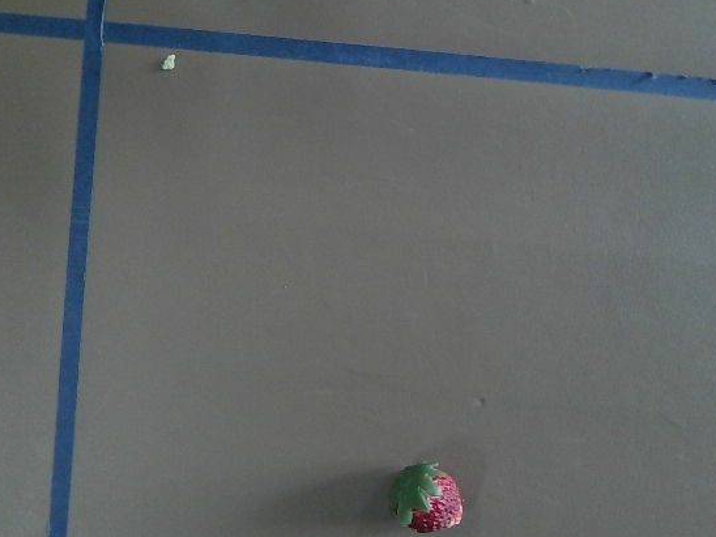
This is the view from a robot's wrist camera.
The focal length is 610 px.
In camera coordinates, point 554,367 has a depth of 28.8 cm.
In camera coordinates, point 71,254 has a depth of 30.6 cm.
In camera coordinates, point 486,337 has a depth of 29.0 cm.
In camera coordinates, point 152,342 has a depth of 30.5 cm.
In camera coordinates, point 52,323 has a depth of 30.9 cm.
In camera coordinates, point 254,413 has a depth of 30.2 cm.
